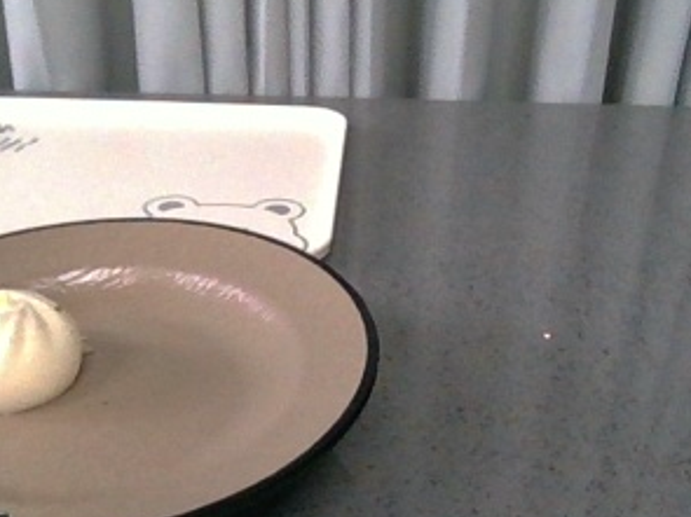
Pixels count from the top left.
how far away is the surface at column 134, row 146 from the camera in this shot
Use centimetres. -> Close to 67.9 centimetres.
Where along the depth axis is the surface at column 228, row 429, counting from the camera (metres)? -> Somewhere near 0.347 metres.
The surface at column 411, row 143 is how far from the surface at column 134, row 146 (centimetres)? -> My estimate is 20.3 centimetres.
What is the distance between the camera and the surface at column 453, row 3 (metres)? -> Roughly 0.776 metres from the viewpoint.
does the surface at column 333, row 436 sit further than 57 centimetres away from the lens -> No
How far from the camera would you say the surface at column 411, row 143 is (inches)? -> The camera is 27.7 inches from the surface at column 411, row 143.
